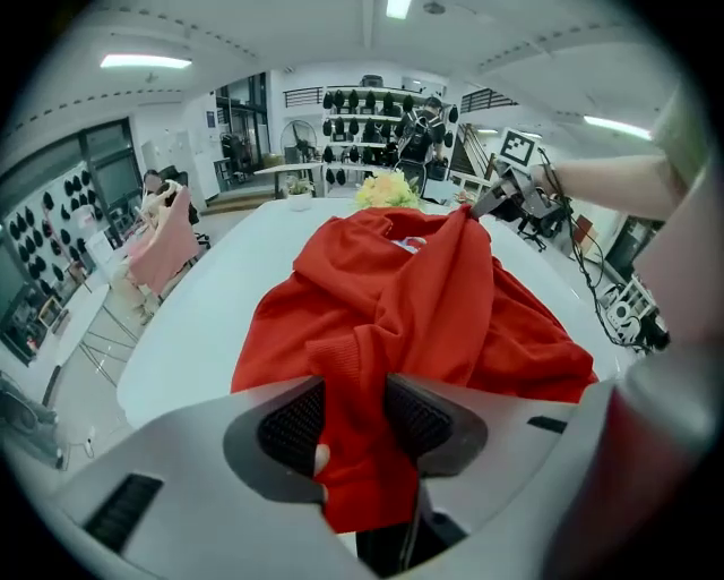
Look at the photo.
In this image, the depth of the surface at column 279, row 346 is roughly 0.147 m.
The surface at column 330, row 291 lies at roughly 0.186 m from the camera.
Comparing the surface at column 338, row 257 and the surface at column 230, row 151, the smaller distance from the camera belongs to the surface at column 338, row 257.
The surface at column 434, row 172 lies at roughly 1.815 m from the camera.
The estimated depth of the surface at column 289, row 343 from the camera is 0.149 m.
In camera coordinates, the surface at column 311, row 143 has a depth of 2.224 m.
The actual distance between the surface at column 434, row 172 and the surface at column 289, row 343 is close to 2.500 m.
